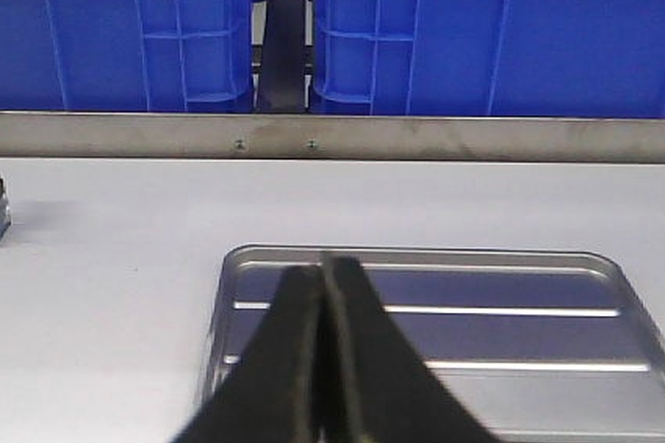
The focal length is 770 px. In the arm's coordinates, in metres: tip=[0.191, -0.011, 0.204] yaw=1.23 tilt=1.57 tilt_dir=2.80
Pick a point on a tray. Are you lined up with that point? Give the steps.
Tray: pixel (543, 340)
Spot straight below the gripper: below the image
Gap right in the image: about 0.122 m
Gap up in the image: about 0.245 m
Image right, in the arm's axes = (cos(yaw), sin(yaw)) = (cos(1.23), sin(1.23)) = (0.334, 0.942)
Image up, in the arm's axes = (-sin(yaw), cos(yaw)) = (-0.942, 0.334)
Move = gap right * image right + gap up * image up = 0.122 * (0.334, 0.942) + 0.245 * (-0.942, 0.334) = (-0.190, 0.197) m
Goal = tip + move = (0.191, -0.011) + (-0.190, 0.197) = (0.001, 0.186) m
Length of the move = sqrt((-0.190)^2 + 0.197^2) = 0.274 m
Lined up (within 0.02 m)? 0.274 >= 0.02, so no
